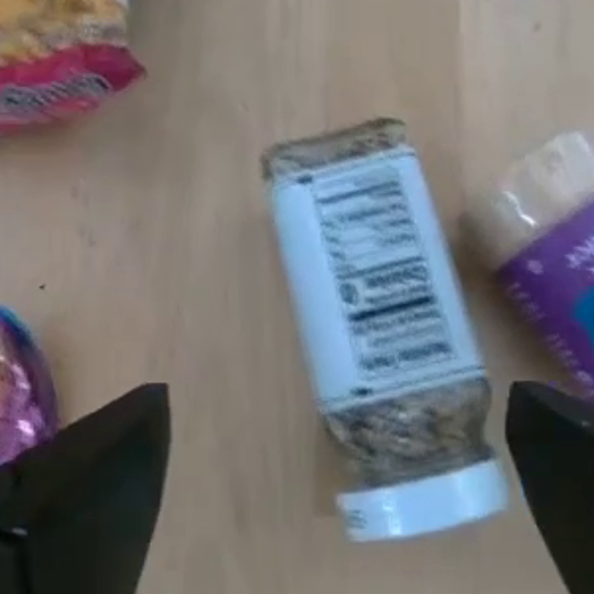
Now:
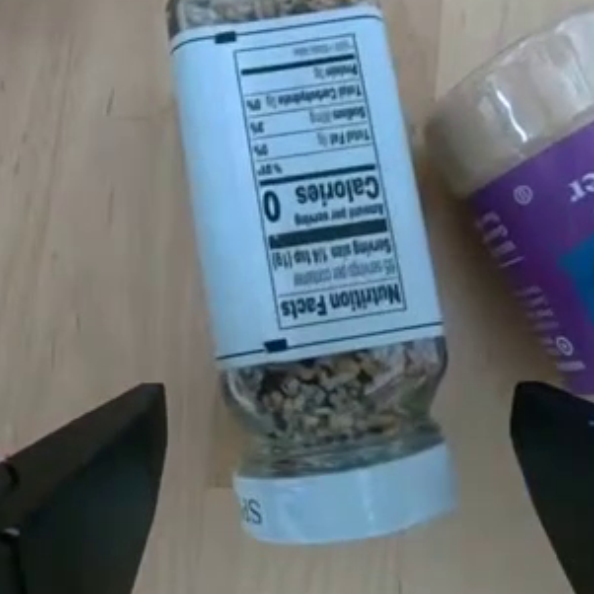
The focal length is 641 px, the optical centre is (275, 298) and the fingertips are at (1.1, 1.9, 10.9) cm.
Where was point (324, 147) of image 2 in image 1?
[383, 248]
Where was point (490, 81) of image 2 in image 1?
[502, 187]
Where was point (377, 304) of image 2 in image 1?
[433, 356]
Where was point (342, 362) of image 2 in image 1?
[411, 401]
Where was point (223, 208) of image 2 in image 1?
[313, 296]
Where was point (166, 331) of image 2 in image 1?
[275, 387]
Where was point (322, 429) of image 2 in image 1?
[403, 453]
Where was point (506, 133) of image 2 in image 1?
[518, 223]
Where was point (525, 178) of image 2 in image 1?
[536, 254]
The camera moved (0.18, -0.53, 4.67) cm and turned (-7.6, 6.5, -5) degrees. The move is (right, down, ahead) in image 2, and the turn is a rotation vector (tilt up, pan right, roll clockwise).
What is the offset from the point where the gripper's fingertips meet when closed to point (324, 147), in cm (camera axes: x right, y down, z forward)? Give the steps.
In image 1: (383, 248)
Lens distortion: small
Corrected for the turn = (383, 248) rotated by (7.6, -6.5, 5) degrees = (318, 169)
Parallax in y = 169 - 147 = 22 px
Pixels from centre = 169 - 298 = -129 px
Depth = (focal length * move down - pixels from centre * move ahead) / parallax = (641 * (-0.53) - (-129) * 4.67) / 22 = (-339.73 - (-602.43)) / 22 = 262.7 / 22 = 11.9 cm
Right of the camera = (x - centre x) * depth / focal length = (324 - 275) * 11.9 / 641 = 0.9 cm
Down from the camera = (y - centre y) * depth / focal length = (147 - 298) * 11.9 / 641 = -2.8 cm
Offset = (right, down, depth) - fingertips = (0.9, -2.8, 11.9) - (1.1, 1.9, 10.9) = (-0.2, -4.7, 1.0) cm
Between the fingers? no
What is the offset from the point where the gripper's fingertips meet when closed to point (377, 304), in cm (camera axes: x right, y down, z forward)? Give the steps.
In image 1: (433, 356)
Lens distortion: small
Corrected for the turn = (433, 356) rotated by (7.6, -6.5, 5) degrees = (355, 281)
Parallax in y = 281 - 304 = -23 px
Pixels from centre = 281 - 298 = -17 px
Depth = (focal length * move down - pixels from centre * move ahead) / parallax = (641 * (-0.53) - (-17) * 4.67) / (-23) = (-339.73 - (-79.39)) / (-23) = -260.34 / (-23) = 11.3 cm
Right of the camera = (x - centre x) * depth / focal length = (377 - 275) * 11.3 / 641 = 1.8 cm
Down from the camera = (y - centre y) * depth / focal length = (304 - 298) * 11.3 / 641 = 0.1 cm
Offset = (right, down, depth) - fingertips = (1.8, 0.1, 11.3) - (1.1, 1.9, 10.9) = (0.7, -1.8, 0.4) cm
Between the fingers? maybe
